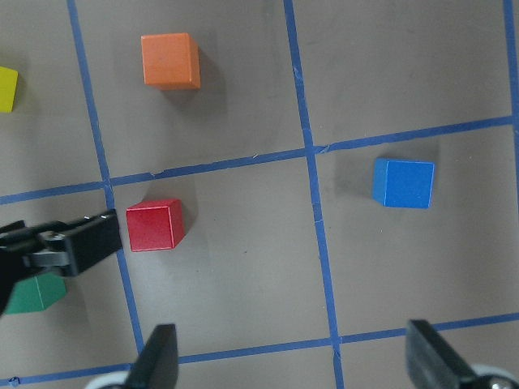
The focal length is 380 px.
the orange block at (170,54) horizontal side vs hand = Left
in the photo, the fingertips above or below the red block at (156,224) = Below
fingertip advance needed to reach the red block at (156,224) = 247 mm
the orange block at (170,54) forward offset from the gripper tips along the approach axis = 240 mm
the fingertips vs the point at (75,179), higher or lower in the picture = Lower
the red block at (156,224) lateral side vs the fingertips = Left
